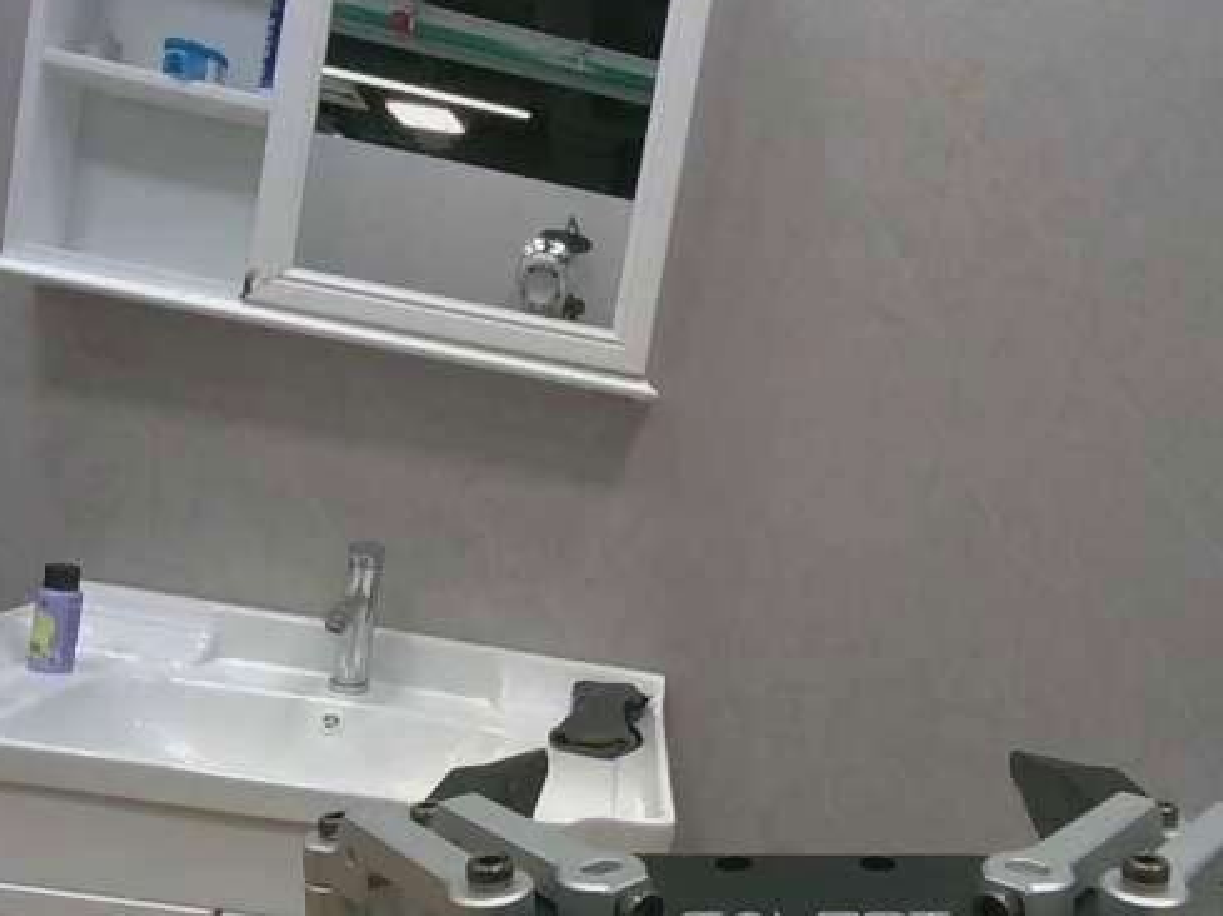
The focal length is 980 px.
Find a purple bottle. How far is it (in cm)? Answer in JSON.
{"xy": [53, 639], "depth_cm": 107.6}
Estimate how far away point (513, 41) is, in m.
1.141
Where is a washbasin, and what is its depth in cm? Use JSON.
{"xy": [198, 702], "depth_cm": 115.7}
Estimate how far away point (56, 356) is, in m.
1.213
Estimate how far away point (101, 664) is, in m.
1.144
